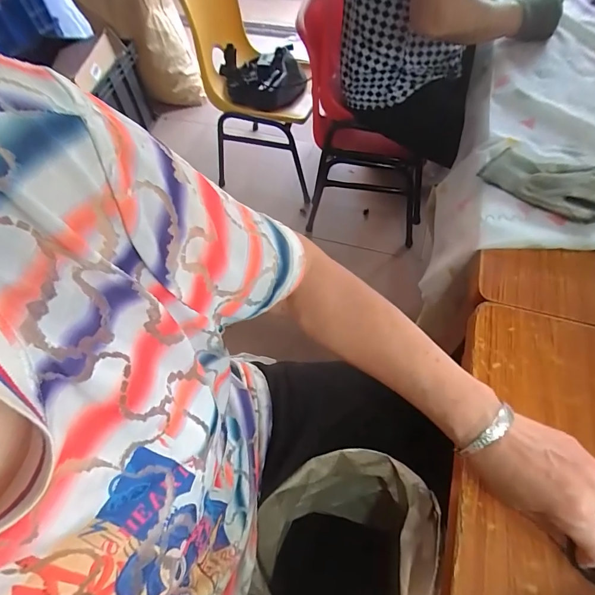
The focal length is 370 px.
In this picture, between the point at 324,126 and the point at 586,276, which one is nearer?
the point at 586,276

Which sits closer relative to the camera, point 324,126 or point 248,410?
point 248,410

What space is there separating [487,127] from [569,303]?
0.34 metres

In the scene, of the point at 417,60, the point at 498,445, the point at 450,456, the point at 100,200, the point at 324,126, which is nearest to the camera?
the point at 100,200

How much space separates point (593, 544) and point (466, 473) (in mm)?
103

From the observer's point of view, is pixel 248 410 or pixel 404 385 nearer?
pixel 404 385

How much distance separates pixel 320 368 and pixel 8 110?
43.9cm

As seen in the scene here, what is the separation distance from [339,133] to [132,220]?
0.88 m

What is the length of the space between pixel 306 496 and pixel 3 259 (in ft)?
1.69

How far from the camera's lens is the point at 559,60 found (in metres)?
0.72

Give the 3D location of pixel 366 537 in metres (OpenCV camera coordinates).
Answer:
(0.139, 0.481, 0.748)

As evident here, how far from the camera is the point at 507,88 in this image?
2.194 ft

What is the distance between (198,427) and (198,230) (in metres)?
0.14

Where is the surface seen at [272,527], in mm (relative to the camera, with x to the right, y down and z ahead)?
(-34, 310, 504)

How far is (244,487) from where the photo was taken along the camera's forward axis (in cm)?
41.5

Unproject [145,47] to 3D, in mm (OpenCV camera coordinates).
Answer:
(-582, -960, 1433)

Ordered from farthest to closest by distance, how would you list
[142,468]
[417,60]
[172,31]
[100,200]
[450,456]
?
[172,31] > [417,60] > [450,456] > [142,468] > [100,200]

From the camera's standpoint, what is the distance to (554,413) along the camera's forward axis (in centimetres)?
39.1

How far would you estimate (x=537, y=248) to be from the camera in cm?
49.1

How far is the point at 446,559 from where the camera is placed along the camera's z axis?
418 millimetres

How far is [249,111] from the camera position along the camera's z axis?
1.10 meters

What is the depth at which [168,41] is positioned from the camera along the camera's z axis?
1.47 m

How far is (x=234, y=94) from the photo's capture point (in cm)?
116.6
